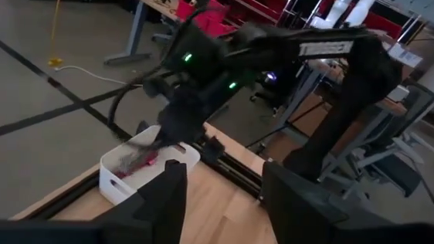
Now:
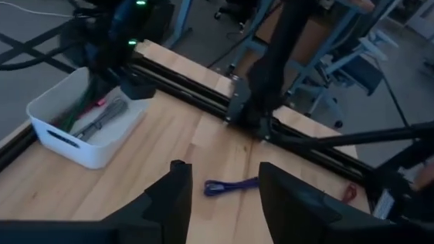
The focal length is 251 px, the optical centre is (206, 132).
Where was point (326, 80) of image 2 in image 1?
[357, 174]
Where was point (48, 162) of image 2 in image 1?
[98, 210]
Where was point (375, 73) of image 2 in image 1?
[413, 175]
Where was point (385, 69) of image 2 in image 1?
[423, 172]
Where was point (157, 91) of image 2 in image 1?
[200, 162]
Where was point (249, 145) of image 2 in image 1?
hidden
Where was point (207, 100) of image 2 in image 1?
[243, 177]
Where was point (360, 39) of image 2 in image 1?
[393, 139]
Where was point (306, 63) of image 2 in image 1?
[338, 154]
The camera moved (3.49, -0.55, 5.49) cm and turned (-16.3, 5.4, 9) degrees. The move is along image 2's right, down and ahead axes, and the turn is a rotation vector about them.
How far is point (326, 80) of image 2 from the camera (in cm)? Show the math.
Match in image 1: (357, 174)
Lens distortion: small
With the camera's turn undone = (357, 174) rotated by (16.3, -5.4, -9) degrees = (326, 81)
Shift in y = 81 − 80 = 1 px, too small to triangulate
Estimated depth ≈ 236.6 cm
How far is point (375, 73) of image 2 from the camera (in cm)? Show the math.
Match in image 1: (413, 175)
Lens distortion: small
With the camera's turn undone = (413, 175) rotated by (16.3, -5.4, -9) degrees = (376, 74)
Shift in x = 376 − 375 = 1 px, too small to triangulate
Estimated depth ≈ 218.4 cm
